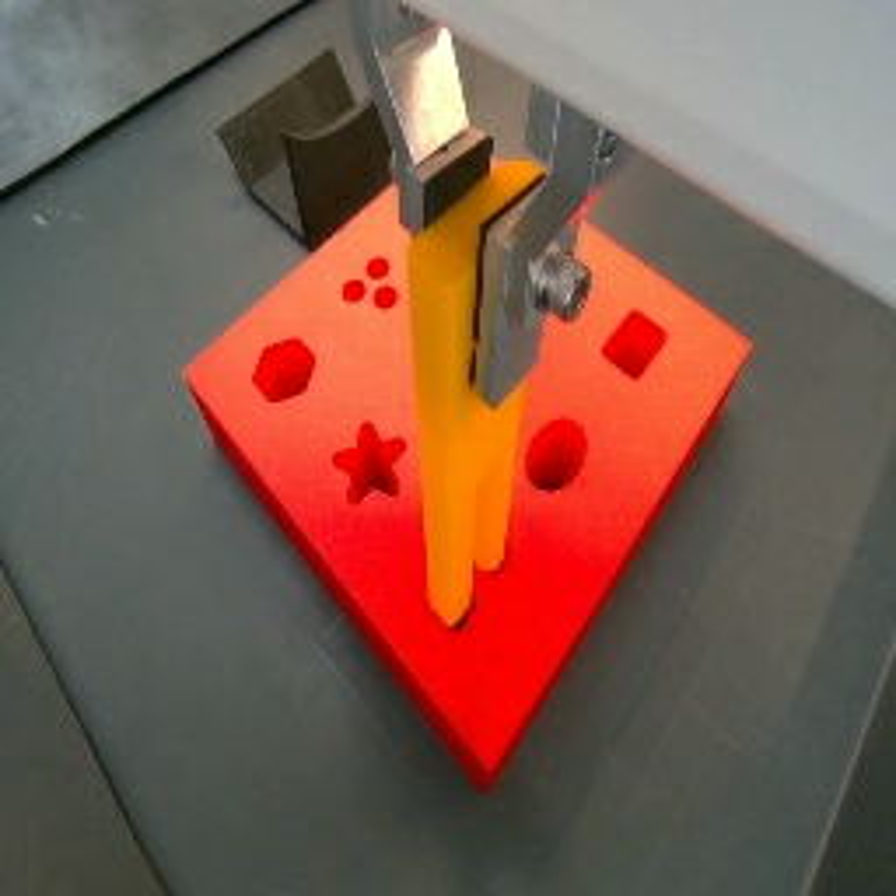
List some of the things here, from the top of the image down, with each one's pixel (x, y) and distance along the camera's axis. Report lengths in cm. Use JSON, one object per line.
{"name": "dark metal bracket", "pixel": [309, 152], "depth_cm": 37.7}
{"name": "red shape sorter board", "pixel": [309, 393], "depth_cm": 30.0}

